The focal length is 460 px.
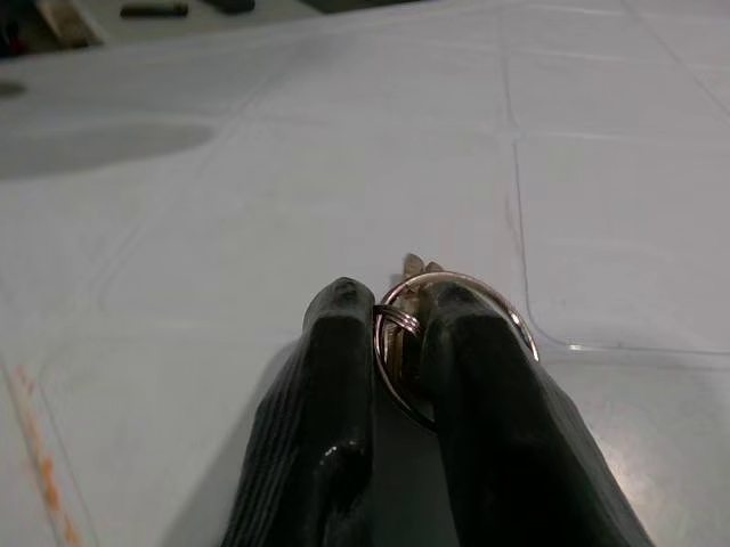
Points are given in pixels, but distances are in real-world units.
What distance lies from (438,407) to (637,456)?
0.177ft

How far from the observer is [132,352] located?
0.11 meters

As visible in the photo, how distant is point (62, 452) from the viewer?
91mm

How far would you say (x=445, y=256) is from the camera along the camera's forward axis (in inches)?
5.30

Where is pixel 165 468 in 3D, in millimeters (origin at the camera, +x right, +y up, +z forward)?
(-39, -39, 90)

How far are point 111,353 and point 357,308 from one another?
0.212 ft

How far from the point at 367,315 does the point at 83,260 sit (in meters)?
0.09

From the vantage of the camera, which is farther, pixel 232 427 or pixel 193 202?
pixel 193 202

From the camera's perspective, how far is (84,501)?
8.5 centimetres

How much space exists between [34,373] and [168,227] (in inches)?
2.12

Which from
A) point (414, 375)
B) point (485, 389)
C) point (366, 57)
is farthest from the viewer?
point (366, 57)

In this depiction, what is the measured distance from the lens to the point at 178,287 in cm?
12.4

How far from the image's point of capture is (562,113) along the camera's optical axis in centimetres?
20.1

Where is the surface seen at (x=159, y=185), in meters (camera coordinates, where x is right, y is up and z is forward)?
(-0.070, 0.028, 0.157)

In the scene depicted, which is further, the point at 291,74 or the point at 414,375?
the point at 291,74

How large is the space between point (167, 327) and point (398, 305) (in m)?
0.06

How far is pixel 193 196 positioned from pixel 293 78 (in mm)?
92

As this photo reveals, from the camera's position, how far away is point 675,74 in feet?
0.80

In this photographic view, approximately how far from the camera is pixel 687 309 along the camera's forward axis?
0.12 meters

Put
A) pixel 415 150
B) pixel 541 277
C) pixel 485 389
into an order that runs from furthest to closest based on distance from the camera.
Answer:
pixel 415 150 → pixel 541 277 → pixel 485 389

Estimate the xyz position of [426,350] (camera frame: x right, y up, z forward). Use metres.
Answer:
(0.010, -0.014, 0.081)

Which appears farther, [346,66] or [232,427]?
[346,66]

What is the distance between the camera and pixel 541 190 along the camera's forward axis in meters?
0.16
